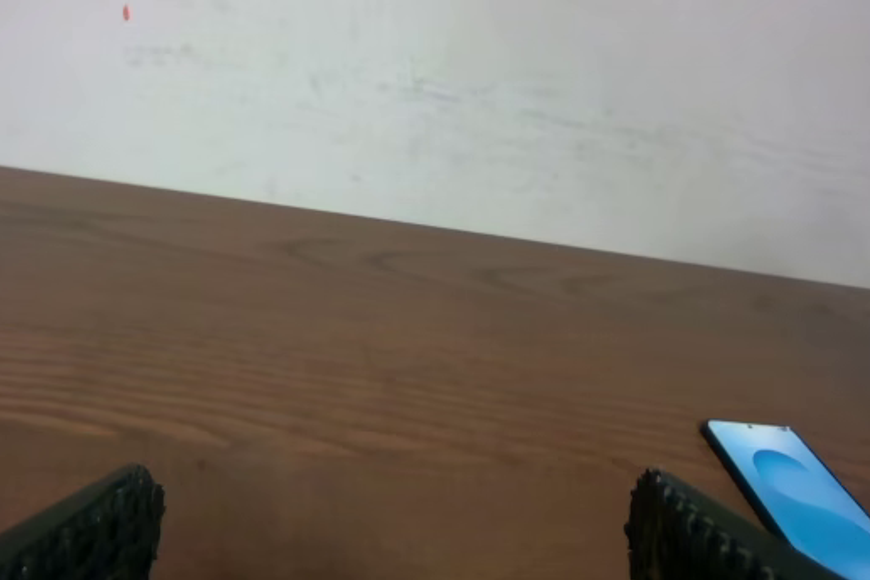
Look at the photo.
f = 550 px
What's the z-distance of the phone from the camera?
~34.0 cm.
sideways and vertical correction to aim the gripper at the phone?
Right: 25.5 cm / down: 19.2 cm.
